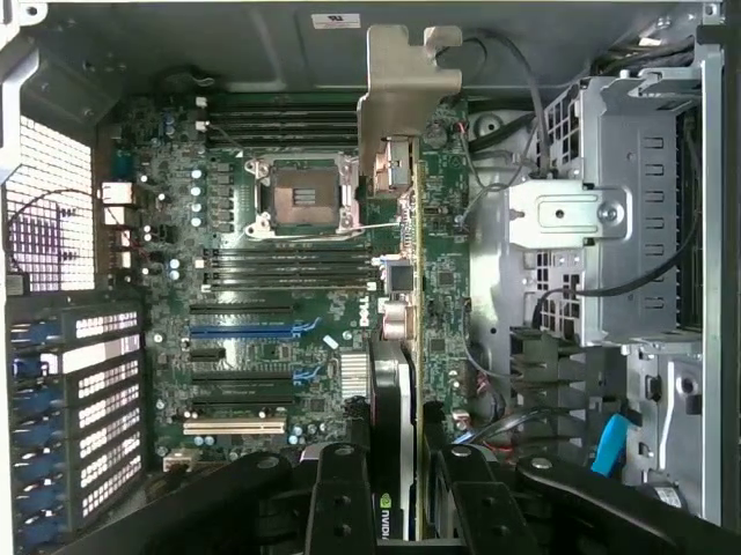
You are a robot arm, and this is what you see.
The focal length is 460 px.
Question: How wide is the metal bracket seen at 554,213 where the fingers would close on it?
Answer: 4.7 centimetres or so.

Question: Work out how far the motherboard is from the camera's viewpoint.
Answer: I'd say 39.6 centimetres.

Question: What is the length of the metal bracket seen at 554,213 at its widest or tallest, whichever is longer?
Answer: Around 8.7 centimetres long.

